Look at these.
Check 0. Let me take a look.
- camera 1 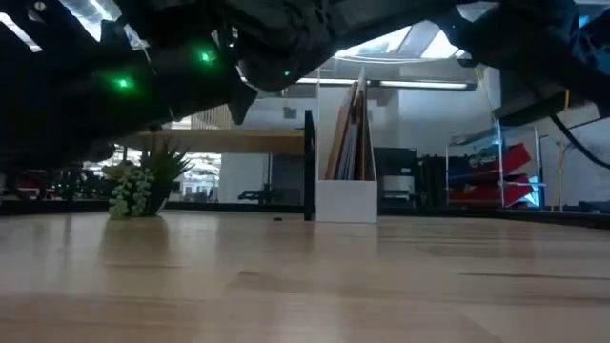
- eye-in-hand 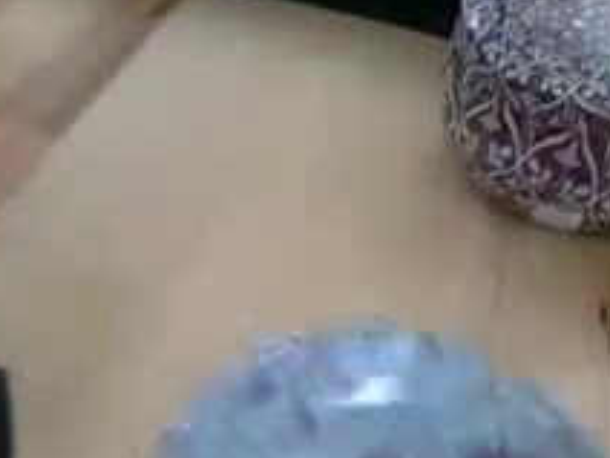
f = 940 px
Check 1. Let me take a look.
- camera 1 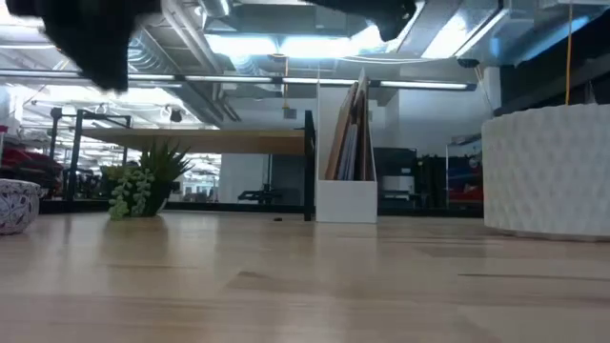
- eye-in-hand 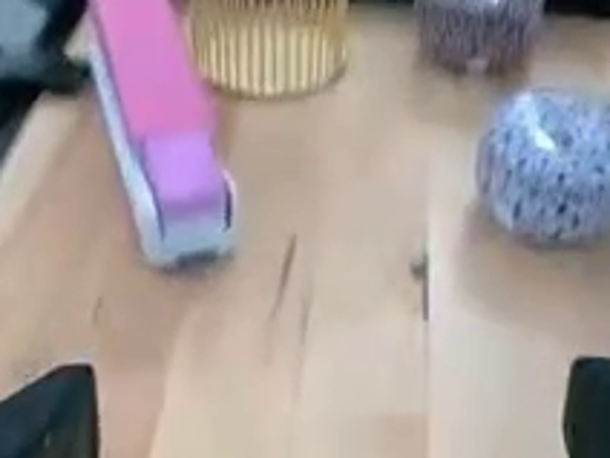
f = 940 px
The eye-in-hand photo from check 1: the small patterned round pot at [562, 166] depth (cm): 34.7
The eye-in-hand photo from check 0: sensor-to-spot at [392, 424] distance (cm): 9.8
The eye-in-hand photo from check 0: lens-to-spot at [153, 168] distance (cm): 20.4
